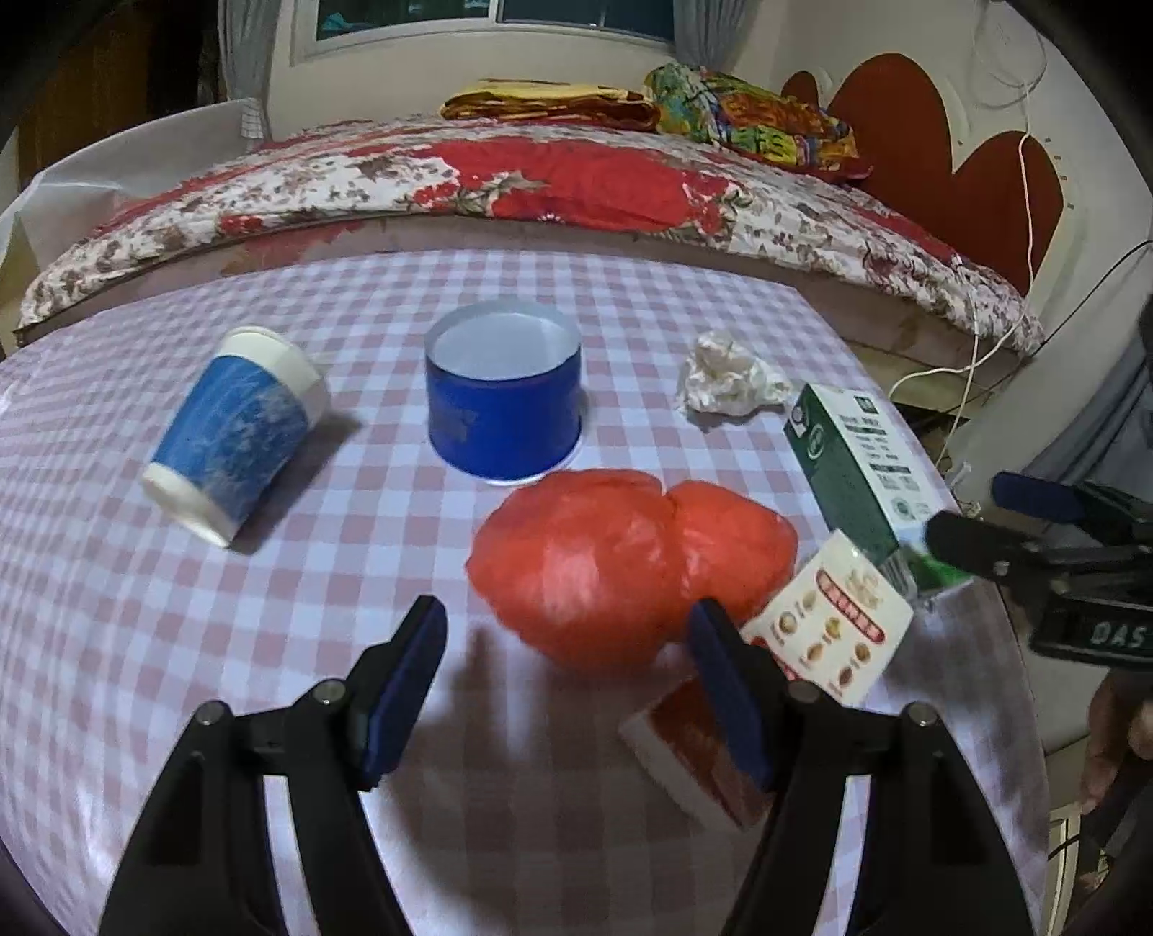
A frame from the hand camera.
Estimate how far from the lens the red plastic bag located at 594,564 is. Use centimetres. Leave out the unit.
11.9
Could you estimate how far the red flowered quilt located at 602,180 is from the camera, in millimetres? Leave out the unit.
360
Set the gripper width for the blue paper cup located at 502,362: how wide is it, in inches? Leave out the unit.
2.6
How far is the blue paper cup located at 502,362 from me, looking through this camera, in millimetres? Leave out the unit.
173
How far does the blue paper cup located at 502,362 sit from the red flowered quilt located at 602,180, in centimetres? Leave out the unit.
32.6
